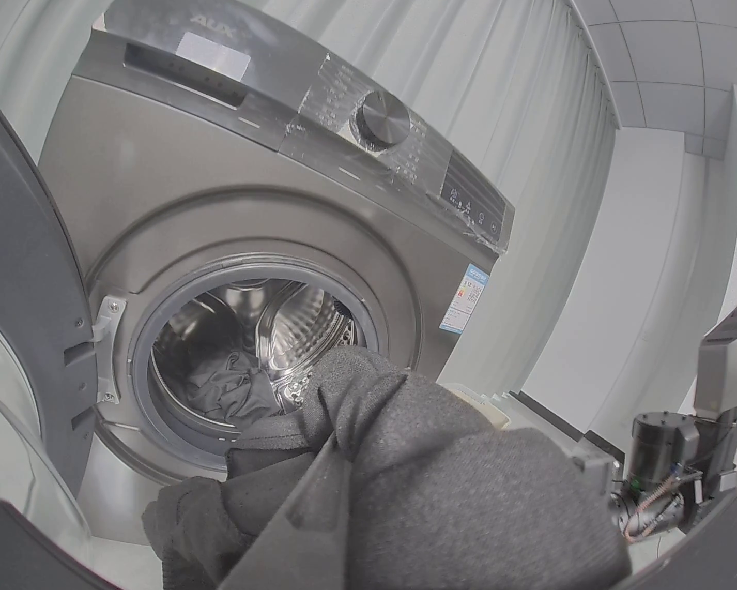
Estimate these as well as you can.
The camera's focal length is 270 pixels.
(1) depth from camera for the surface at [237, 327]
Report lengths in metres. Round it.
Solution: It's 0.54 metres away.
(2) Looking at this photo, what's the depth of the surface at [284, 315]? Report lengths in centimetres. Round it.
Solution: The camera is 59 centimetres from the surface at [284, 315].
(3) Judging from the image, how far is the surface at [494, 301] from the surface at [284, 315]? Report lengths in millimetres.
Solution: My estimate is 1238 millimetres.
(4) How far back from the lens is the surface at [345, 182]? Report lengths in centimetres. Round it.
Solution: Maybe 26 centimetres.
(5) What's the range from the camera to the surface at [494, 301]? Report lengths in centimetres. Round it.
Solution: I'd say 144 centimetres.
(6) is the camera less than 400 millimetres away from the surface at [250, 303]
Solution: No.
